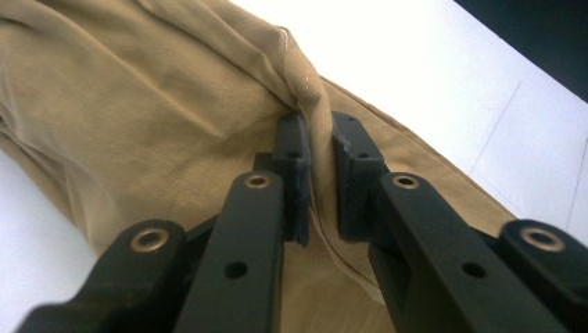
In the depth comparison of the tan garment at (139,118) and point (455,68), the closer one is the tan garment at (139,118).
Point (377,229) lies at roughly 84 mm from the camera.
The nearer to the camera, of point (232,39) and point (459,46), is point (232,39).
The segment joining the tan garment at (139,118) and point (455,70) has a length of 319 mm.
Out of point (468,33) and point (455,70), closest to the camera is point (455,70).
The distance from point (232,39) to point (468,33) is 364 mm.
